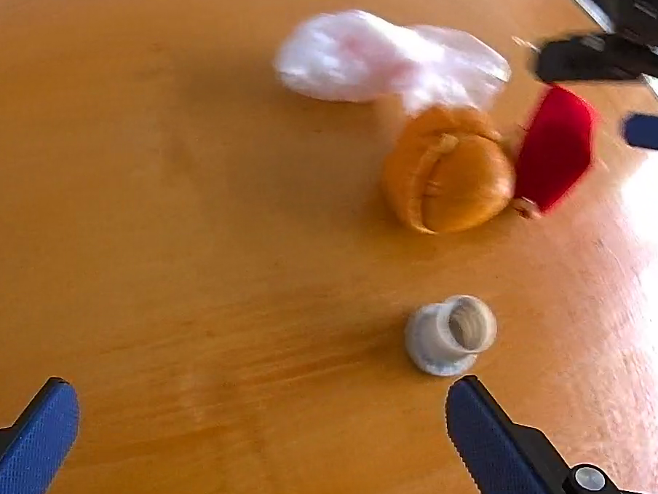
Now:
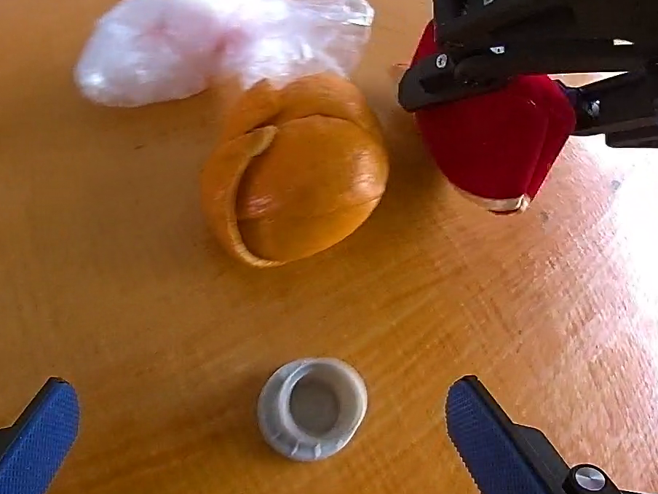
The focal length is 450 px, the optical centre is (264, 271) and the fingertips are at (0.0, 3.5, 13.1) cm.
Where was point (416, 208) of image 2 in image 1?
[517, 217]
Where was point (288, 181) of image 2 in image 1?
[461, 173]
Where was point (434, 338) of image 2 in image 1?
[522, 309]
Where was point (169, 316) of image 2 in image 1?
[345, 258]
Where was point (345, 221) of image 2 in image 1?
[487, 210]
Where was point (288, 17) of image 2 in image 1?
[445, 60]
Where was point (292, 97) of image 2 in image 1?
[460, 119]
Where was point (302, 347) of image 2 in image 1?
[440, 296]
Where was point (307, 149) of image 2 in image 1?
[475, 155]
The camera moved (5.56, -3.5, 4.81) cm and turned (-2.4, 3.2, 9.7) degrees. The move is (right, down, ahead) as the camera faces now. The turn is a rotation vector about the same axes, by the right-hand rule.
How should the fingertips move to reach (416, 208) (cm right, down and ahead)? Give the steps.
Same point in image 1: (517, 217)
Lens distortion: too large to triangulate
Estimated depth ≈ 17.7 cm
Right of the camera ≈ 6.3 cm
Down from the camera ≈ -2.6 cm
From the fingertips = (right, down, depth) − fingertips = (6.3, -2.6, 17.7) − (0.0, 3.5, 13.1) = (6.3, -6.1, 4.6) cm
Between the fingers? no
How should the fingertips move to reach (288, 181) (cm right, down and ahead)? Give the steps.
Same point in image 1: (461, 173)
Lens distortion: too large to triangulate
Estimated depth ≈ 13.2 cm
Right of the camera = (x − centre x) × depth ÷ focal length = (288 − 264) × 13.2 ÷ 450 = 0.7 cm
Down from the camera = (y − centre y) × depth ÷ focal length = (181 − 271) × 13.2 ÷ 450 = -2.6 cm
From the fingertips = (right, down, depth) − fingertips = (0.7, -2.6, 13.2) − (0.0, 3.5, 13.1) = (0.7, -6.1, 0.1) cm
Between the fingers? no
